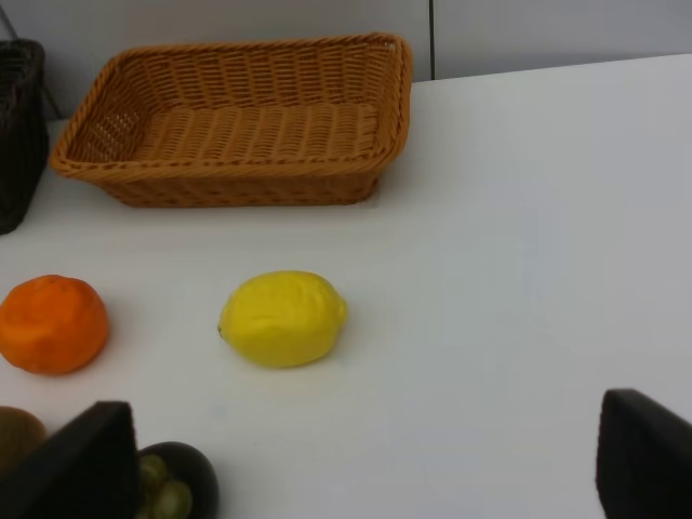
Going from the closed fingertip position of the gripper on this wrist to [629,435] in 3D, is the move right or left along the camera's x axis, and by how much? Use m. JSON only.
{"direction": "right", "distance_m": 0.041}

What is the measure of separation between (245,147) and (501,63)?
295 mm

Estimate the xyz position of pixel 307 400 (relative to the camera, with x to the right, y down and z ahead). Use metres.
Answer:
(-0.024, 0.091, 0.432)

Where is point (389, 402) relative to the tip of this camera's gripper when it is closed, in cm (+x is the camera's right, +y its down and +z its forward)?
(2.5, 5.9, 30.3)

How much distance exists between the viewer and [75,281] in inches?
18.33

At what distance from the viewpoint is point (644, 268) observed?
46.9 cm

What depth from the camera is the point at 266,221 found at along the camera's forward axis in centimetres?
55.5

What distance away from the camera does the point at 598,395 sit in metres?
0.41

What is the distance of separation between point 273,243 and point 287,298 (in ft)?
0.38

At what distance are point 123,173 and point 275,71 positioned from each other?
8.16 inches

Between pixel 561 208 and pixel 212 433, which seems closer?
pixel 212 433

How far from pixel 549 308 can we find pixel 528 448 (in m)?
0.11

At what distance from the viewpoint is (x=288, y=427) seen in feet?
1.38

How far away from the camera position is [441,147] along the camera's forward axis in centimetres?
59.4

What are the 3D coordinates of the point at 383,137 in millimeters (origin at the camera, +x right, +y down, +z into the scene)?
(34, -108, 558)

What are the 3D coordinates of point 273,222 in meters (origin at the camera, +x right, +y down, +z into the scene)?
(-0.060, -0.035, 0.553)

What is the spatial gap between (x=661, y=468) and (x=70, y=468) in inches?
3.39

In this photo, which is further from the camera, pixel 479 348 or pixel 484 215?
pixel 484 215

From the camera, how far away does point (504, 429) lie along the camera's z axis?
40.0 cm

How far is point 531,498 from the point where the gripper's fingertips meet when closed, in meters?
0.29

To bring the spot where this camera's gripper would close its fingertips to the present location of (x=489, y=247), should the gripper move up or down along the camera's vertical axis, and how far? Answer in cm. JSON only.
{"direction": "up", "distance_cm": 4.4}

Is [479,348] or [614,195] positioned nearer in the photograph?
[479,348]

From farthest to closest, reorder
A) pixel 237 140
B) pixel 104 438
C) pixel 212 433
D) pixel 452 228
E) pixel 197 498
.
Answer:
1. pixel 237 140
2. pixel 452 228
3. pixel 212 433
4. pixel 197 498
5. pixel 104 438

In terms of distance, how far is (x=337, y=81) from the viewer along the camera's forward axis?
0.65 meters

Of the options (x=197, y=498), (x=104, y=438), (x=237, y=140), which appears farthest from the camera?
(x=237, y=140)

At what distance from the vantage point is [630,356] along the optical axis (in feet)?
1.39

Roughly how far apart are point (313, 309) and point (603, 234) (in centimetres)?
23.4
